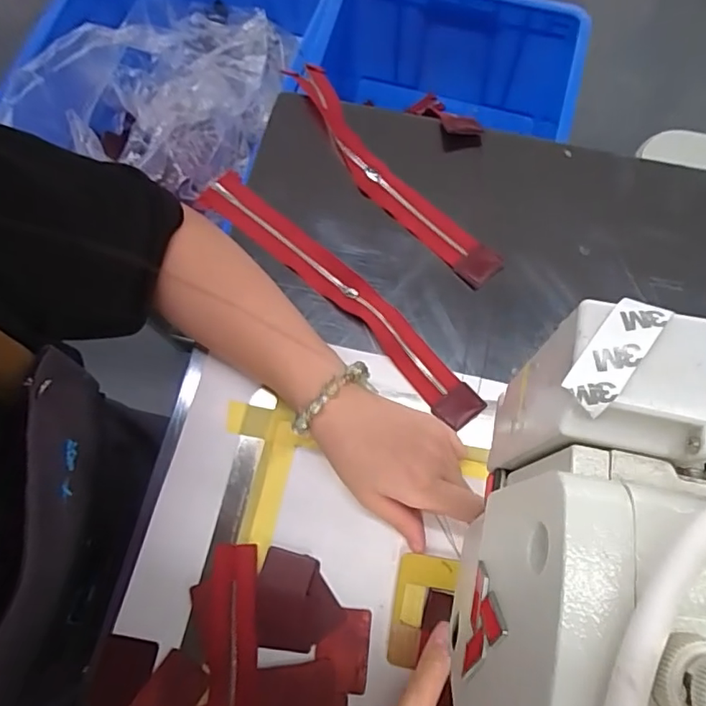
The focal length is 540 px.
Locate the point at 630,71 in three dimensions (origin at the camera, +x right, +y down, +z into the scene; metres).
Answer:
(0.861, -0.869, 1.636)

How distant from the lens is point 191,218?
1.360 feet

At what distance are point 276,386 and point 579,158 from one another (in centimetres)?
33.5

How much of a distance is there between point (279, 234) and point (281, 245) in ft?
0.033

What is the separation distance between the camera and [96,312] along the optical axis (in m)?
0.387

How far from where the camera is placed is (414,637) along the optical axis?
13.84 inches

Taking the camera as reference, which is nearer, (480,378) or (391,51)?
(480,378)

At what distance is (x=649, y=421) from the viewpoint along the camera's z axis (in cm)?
15.4

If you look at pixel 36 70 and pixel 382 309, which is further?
pixel 36 70

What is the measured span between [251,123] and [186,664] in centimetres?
71.2

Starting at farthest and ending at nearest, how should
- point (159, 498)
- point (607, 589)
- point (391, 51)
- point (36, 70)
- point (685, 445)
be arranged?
point (391, 51), point (36, 70), point (159, 498), point (685, 445), point (607, 589)

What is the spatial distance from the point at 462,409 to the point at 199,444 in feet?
0.648

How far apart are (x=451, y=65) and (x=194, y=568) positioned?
0.847 m

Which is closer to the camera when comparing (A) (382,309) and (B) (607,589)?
(B) (607,589)

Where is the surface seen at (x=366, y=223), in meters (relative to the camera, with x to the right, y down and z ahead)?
(0.013, -0.109, 0.462)

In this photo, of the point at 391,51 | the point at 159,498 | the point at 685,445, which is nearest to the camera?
the point at 685,445

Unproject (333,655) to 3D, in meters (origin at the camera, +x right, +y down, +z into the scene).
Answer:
(-0.012, 0.202, 0.354)

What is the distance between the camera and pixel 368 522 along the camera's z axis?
0.381m

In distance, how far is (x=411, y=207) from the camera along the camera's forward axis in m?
0.462

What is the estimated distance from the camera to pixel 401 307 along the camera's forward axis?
433mm

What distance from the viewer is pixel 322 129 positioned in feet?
1.625

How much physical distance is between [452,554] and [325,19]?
85.4 cm

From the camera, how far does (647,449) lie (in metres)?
0.157
